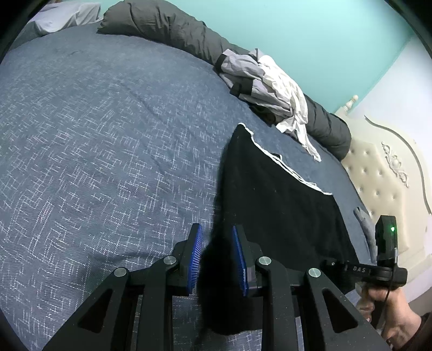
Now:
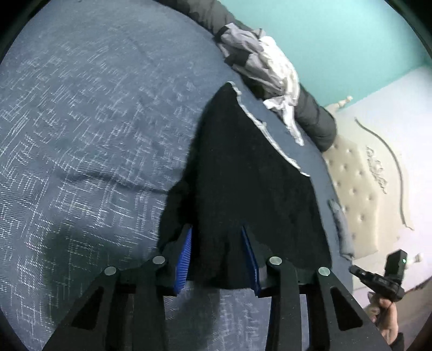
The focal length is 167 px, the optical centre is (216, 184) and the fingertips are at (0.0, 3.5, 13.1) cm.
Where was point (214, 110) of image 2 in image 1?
[232, 158]
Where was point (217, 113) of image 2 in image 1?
[235, 160]
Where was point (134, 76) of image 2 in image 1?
[147, 142]
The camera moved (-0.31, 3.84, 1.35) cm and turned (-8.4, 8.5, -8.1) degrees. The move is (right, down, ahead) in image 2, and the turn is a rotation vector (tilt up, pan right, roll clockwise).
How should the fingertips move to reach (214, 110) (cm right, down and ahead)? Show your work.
In image 1: (232, 158)
Lens distortion: too large to triangulate
Depth by eye ~ 22.3 cm
Right of the camera ~ -0.2 cm
Down from the camera ~ -10.5 cm
From the fingertips = (right, down, depth) - fingertips = (-0.2, -10.5, 22.3) - (0.0, 3.5, 13.1) = (-0.2, -14.0, 9.2) cm
Between the fingers? no
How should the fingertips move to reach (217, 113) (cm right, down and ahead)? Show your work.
In image 1: (235, 160)
Lens distortion: too large to triangulate
Depth by eye ~ 21.9 cm
Right of the camera ~ 0.2 cm
Down from the camera ~ -10.0 cm
From the fingertips = (right, down, depth) - fingertips = (0.2, -10.0, 21.9) - (0.0, 3.5, 13.1) = (0.2, -13.5, 8.8) cm
Between the fingers? no
